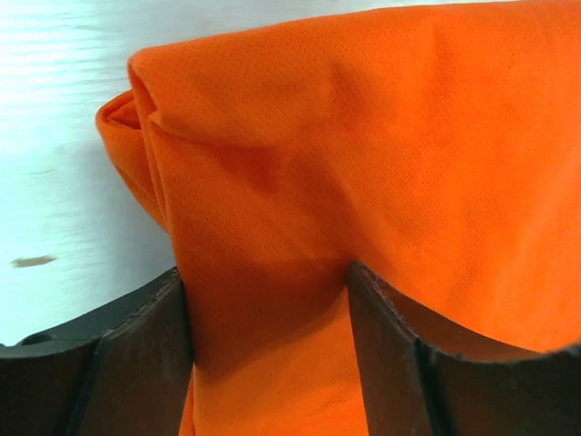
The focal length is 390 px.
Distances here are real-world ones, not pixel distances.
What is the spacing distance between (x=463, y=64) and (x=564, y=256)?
0.128 m

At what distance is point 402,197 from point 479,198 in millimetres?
40

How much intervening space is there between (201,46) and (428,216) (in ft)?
0.334

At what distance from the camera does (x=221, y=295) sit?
0.132m

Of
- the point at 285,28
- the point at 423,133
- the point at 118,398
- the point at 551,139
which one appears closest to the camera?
the point at 118,398

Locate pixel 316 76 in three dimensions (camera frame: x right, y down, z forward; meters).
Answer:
(0.008, -0.043, 0.119)

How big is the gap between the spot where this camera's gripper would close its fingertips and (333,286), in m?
0.023

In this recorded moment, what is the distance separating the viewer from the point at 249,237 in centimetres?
12.8

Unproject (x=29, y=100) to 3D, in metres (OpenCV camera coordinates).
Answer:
(-0.077, -0.035, 0.115)

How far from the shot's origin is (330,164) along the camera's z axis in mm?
130

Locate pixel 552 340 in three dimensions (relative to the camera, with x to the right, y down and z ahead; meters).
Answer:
(0.150, 0.070, 0.223)

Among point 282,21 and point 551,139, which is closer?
point 282,21

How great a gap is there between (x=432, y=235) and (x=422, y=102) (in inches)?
2.10

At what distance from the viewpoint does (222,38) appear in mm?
112

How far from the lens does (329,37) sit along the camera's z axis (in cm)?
11.7

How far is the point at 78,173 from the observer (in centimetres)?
12.6

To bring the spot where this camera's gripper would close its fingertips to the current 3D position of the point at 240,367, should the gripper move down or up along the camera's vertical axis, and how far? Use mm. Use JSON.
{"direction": "down", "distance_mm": 38}

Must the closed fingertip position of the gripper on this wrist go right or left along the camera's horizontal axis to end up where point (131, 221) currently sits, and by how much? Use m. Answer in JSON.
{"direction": "left", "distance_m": 0.050}

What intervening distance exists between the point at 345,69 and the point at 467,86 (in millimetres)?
49

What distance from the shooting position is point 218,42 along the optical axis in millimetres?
111

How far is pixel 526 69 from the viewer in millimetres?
144

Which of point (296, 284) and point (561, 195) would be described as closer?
point (296, 284)

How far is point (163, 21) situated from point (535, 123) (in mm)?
143

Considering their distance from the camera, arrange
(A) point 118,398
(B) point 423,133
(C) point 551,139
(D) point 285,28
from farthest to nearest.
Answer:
(C) point 551,139
(B) point 423,133
(D) point 285,28
(A) point 118,398

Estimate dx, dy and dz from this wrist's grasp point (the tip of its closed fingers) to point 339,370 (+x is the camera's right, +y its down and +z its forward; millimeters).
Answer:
(27, 47, 21)

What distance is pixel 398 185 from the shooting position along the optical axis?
0.142 meters

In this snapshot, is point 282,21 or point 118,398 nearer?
point 118,398
